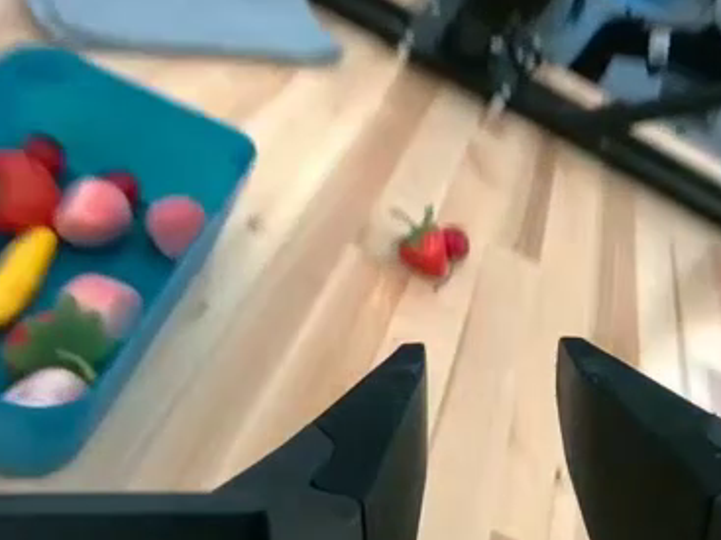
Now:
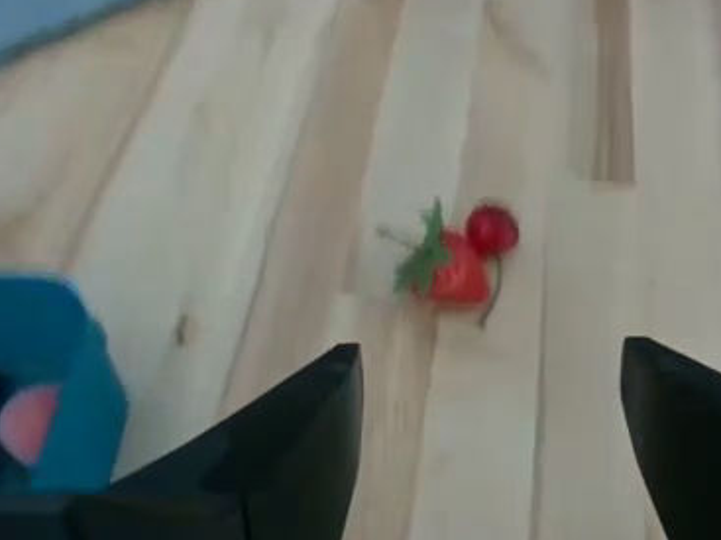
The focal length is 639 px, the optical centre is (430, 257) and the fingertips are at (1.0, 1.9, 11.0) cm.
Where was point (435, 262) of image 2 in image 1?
[421, 238]
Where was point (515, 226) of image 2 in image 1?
[467, 246]
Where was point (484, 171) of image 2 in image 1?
[453, 217]
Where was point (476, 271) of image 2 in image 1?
[440, 257]
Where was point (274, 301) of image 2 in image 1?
[312, 231]
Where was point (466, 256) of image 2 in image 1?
[439, 244]
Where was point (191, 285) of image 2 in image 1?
[264, 204]
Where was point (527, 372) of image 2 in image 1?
[457, 320]
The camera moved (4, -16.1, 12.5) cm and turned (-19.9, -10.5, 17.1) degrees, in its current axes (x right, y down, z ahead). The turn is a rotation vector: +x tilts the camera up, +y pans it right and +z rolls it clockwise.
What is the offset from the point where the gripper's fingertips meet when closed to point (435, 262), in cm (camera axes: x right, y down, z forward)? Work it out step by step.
In image 1: (421, 238)
Lens distortion: small
Corrected for the turn = (421, 238) rotated by (19.9, 10.5, -17.1) degrees = (501, -10)
Disparity in y = -10 − 262 = -272 px
Pixels from centre = -10 − 257 = -267 px
Depth = (focal length × move down − pixels from centre × move ahead) ÷ disparity = (639 × (-16.1) − (-267) × 12.5) ÷ (-272) = (-10287.9 − (-3337.5)) ÷ (-272) = -6950.4 ÷ (-272) = 25.6 cm
Right of the camera = (x − centre x) × depth ÷ focal length = (435 − 430) × 25.6 ÷ 639 = 0.2 cm
Down from the camera = (y − centre y) × depth ÷ focal length = (262 − 257) × 25.6 ÷ 639 = 0.2 cm
From the fingertips = (right, down, depth) − fingertips = (0.2, 0.2, 25.6) − (1.0, 1.9, 11.0) = (-0.8, -1.7, 14.6) cm
Would the fingertips close on that exact spot? no
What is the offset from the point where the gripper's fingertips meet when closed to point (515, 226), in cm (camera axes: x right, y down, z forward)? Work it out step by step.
In image 1: (467, 246)
Lens distortion: small
Corrected for the turn = (467, 246) rotated by (19.9, 10.5, -17.1) degrees = (553, -18)
Disparity in y = -18 − 226 = -244 px
Pixels from centre = -18 − 257 = -275 px
Depth = (focal length × move down − pixels from centre × move ahead) ÷ disparity = (639 × (-16.1) − (-275) × 12.5) ÷ (-244) = (-10287.9 − (-3437.5)) ÷ (-244) = -6850.4 ÷ (-244) = 28.1 cm
Right of the camera = (x − centre x) × depth ÷ focal length = (515 − 430) × 28.1 ÷ 639 = 3.7 cm
Down from the camera = (y − centre y) × depth ÷ focal length = (226 − 257) × 28.1 ÷ 639 = -1.4 cm
From the fingertips = (right, down, depth) − fingertips = (3.7, -1.4, 28.1) − (1.0, 1.9, 11.0) = (2.7, -3.3, 17.1) cm
Would the fingertips close on that exact spot? no
